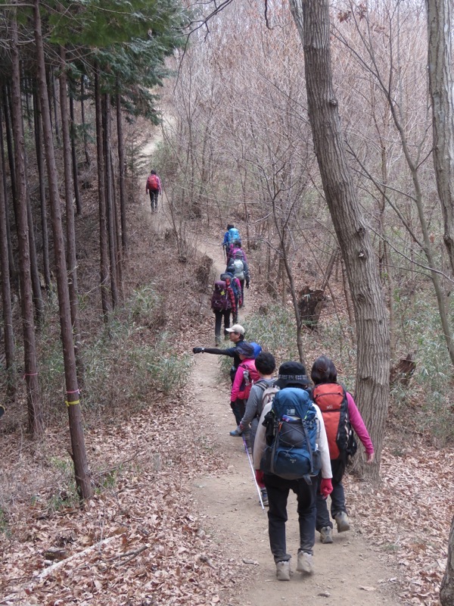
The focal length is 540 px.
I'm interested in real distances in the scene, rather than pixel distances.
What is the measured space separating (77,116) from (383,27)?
24.0 m

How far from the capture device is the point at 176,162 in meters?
23.2

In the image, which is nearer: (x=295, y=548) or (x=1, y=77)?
(x=295, y=548)

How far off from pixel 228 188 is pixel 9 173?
28.3 feet

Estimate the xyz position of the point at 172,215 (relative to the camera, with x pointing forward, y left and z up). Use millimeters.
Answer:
(20984, 2126, 3386)

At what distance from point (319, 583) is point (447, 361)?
8680 mm

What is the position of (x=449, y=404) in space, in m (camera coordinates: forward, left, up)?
(11.56, -4.76, -2.16)

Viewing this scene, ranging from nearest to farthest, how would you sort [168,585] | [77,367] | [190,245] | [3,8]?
[168,585] < [3,8] < [77,367] < [190,245]

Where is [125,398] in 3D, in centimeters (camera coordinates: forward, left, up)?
(1141, 213, -202)

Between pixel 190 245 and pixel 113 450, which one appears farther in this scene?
pixel 190 245

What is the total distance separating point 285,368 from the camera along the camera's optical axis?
179 inches

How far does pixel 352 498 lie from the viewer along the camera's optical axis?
6.49 m

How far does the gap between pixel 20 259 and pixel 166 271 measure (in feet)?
31.8

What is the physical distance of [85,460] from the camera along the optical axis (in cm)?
697

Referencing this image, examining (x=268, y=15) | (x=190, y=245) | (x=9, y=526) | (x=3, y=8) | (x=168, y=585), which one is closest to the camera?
(x=168, y=585)

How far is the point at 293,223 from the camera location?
49.7 feet

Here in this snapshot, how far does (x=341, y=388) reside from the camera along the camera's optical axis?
16.9 ft

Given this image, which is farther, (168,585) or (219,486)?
(219,486)

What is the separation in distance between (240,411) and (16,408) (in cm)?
622

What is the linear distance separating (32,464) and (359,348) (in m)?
5.62

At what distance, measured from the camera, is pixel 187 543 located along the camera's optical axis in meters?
5.48

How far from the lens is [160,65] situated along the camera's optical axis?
16688 millimetres

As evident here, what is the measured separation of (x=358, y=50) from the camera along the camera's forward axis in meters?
12.9
